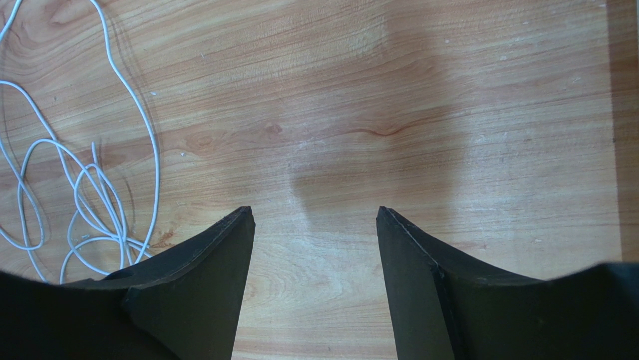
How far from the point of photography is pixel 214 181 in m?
0.194

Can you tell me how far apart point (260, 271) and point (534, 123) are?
0.163 metres

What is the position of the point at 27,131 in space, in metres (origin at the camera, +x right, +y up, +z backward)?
(-0.212, 0.035, -0.234)

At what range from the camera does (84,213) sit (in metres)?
0.234

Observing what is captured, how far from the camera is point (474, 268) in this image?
77 millimetres

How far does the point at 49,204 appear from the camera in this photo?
0.800 ft

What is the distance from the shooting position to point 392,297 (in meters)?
0.119

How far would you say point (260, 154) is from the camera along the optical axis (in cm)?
18.1

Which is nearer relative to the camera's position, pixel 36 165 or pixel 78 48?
pixel 78 48

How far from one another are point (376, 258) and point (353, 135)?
67 millimetres

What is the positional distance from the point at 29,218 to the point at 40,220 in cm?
1.3

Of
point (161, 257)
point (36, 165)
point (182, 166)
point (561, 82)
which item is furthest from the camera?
point (36, 165)

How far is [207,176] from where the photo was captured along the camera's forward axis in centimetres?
19.5

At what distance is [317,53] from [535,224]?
0.131 m

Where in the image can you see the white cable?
[90,195]

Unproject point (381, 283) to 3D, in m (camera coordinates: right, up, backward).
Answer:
(0.036, -0.057, -0.176)

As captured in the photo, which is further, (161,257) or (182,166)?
(182,166)

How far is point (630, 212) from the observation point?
135 mm
